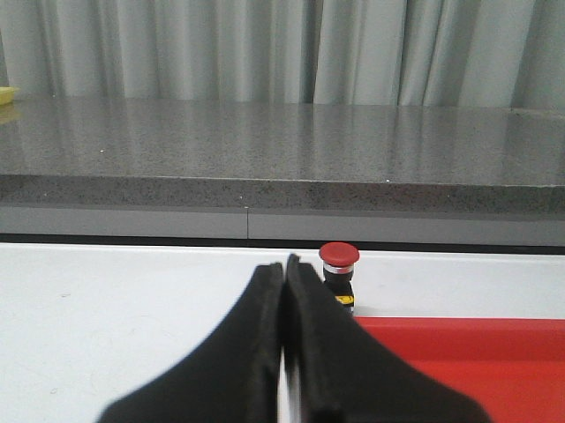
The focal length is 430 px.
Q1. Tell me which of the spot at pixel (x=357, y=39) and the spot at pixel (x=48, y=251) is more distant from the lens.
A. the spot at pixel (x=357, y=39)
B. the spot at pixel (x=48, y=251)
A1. A

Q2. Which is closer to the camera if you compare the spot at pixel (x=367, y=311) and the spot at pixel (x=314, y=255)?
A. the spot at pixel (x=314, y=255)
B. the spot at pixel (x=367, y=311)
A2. B

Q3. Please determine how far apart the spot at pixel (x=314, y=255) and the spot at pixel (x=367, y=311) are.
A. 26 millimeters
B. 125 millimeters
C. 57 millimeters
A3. B

